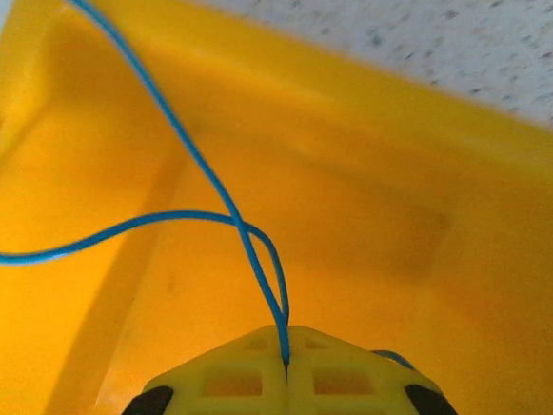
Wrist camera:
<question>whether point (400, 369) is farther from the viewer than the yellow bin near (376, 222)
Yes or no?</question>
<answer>No.</answer>
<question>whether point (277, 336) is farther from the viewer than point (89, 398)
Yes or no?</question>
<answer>No.</answer>
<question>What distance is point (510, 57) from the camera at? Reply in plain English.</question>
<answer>130 mm.</answer>
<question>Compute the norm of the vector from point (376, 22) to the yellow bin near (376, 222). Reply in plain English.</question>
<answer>Just about 74 mm.</answer>
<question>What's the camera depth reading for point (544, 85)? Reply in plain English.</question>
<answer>The camera is 129 mm from point (544, 85).</answer>
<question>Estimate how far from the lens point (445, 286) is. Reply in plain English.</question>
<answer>129 mm or so.</answer>
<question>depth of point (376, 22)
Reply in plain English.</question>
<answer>Around 137 mm.</answer>
